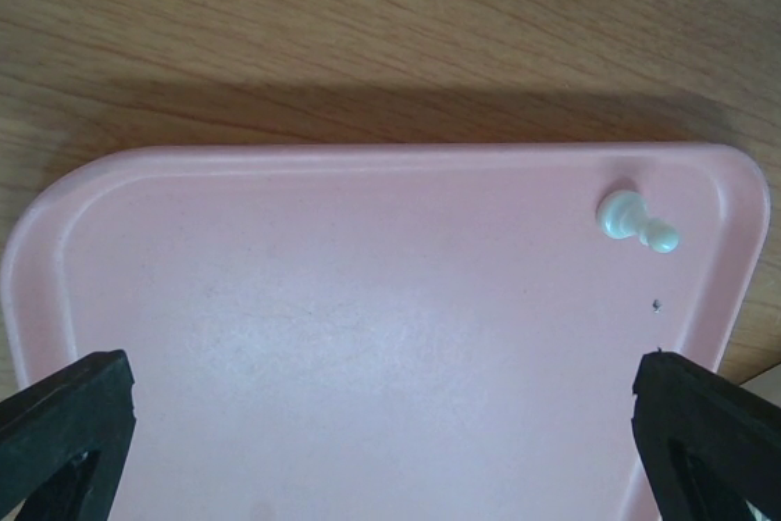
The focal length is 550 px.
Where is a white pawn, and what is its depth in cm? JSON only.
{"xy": [624, 218], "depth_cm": 16.7}
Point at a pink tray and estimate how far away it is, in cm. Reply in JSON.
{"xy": [392, 332], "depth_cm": 16.6}
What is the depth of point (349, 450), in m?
0.179
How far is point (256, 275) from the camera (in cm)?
14.6
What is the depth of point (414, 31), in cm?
13.6
